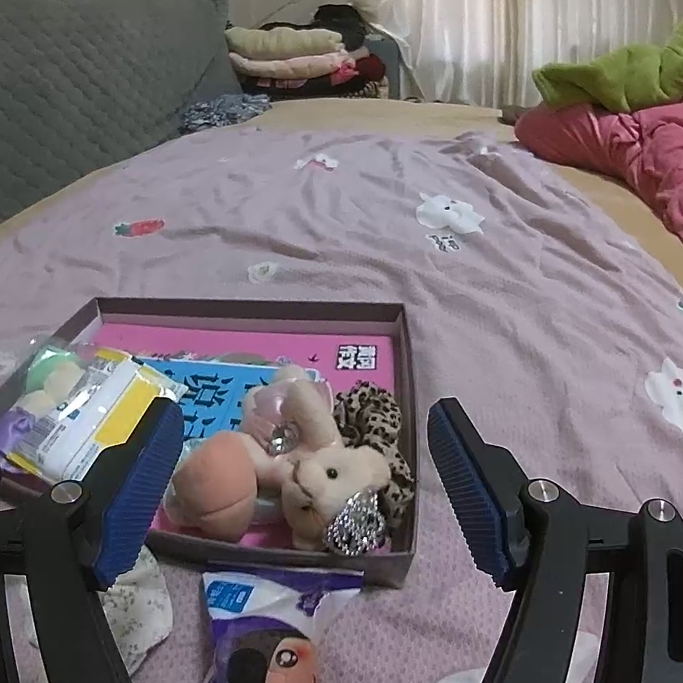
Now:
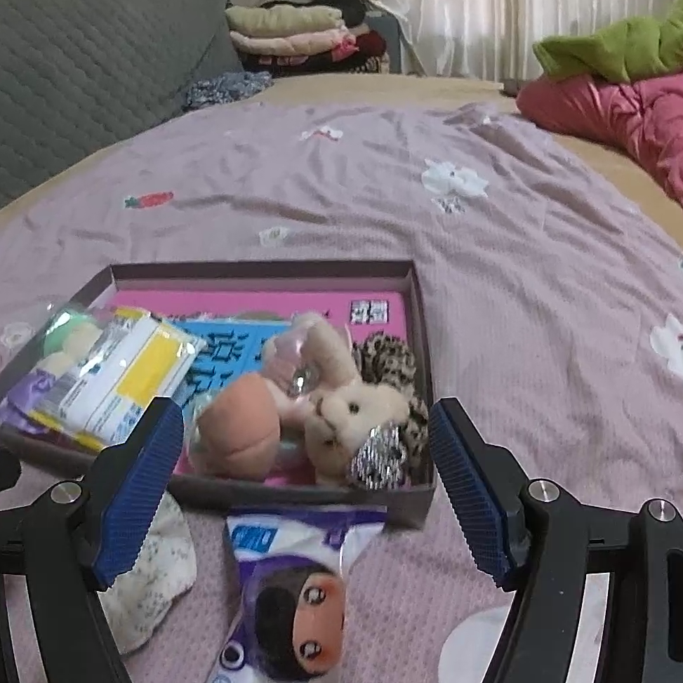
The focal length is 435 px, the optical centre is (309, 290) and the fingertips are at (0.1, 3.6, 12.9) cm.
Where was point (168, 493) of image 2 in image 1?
[146, 544]
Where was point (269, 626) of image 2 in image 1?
out of view
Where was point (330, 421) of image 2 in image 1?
[306, 488]
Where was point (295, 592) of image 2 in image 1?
[267, 654]
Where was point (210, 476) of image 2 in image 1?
[187, 531]
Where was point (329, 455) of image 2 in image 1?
[306, 519]
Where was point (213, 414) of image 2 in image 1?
[188, 475]
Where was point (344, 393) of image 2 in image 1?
[322, 457]
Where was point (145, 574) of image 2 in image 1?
[120, 625]
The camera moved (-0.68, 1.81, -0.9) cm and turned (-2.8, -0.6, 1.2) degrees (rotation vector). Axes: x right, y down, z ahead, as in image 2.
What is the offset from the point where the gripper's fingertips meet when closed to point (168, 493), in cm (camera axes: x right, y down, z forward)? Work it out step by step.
In image 1: (146, 544)
Lens distortion: too large to triangulate
Depth by eye ≈ 19.7 cm
Right of the camera ≈ -7.2 cm
Down from the camera ≈ 10.4 cm
From the fingertips = (right, down, depth) - fingertips = (-7.2, 10.4, 19.7) - (0.1, 3.6, 12.9) = (-7.3, 6.8, 6.8) cm
Is that point where the fingertips would close? no
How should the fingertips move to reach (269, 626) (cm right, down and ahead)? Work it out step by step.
In image 1: out of view, so can't triangulate
Depth by eye ≈ 13.4 cm
Right of the camera ≈ -1.6 cm
Down from the camera ≈ 13.3 cm
From the fingertips = (right, down, depth) - fingertips = (-1.6, 13.3, 13.4) - (0.1, 3.6, 12.9) = (-1.7, 9.7, 0.5) cm
Is that point where the fingertips would close? no
